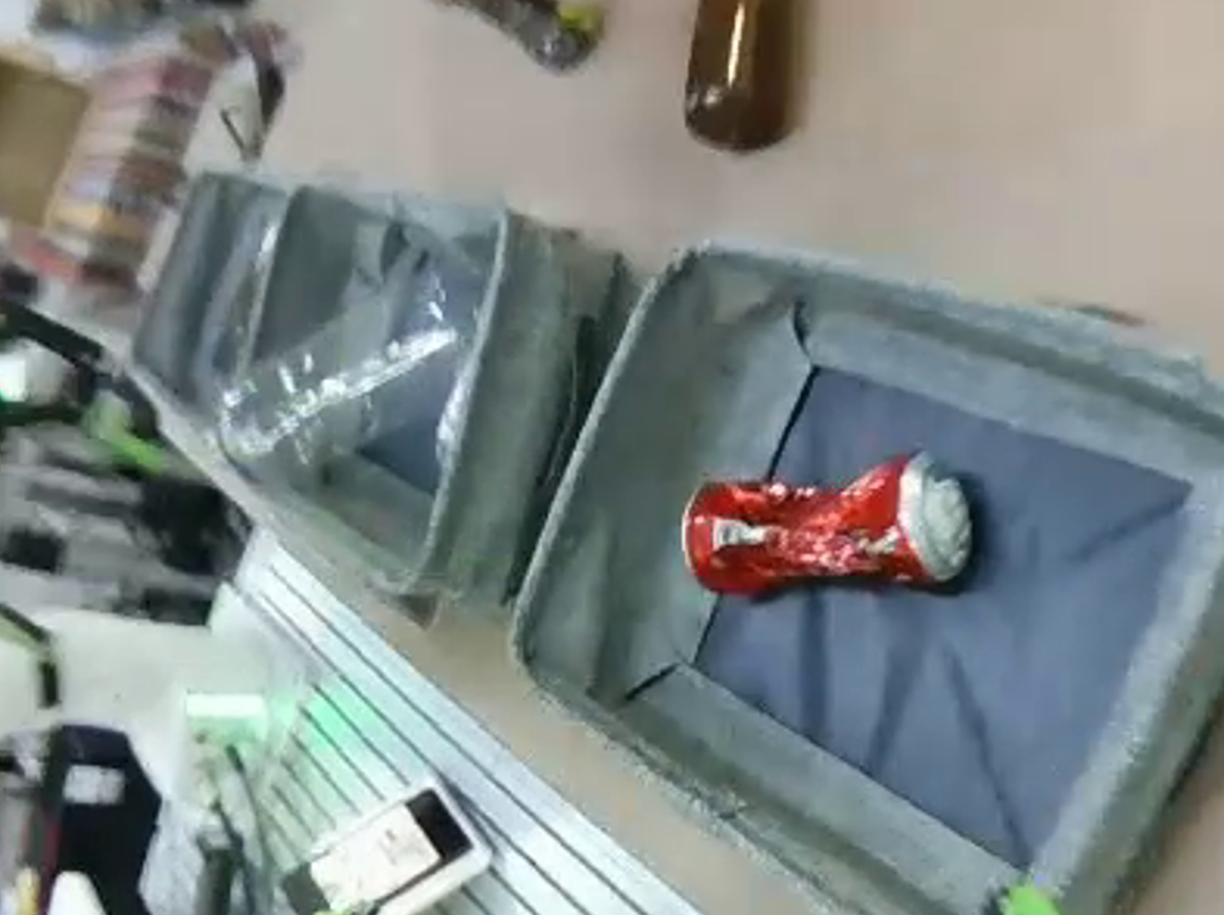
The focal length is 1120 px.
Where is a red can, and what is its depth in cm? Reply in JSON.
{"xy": [898, 521], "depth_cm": 42.9}
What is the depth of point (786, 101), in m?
0.582
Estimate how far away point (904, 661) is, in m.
0.462
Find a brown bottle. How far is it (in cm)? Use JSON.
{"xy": [739, 60], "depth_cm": 55.4}
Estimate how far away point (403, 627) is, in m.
0.728
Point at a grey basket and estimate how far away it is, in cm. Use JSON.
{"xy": [739, 328], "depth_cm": 52.9}
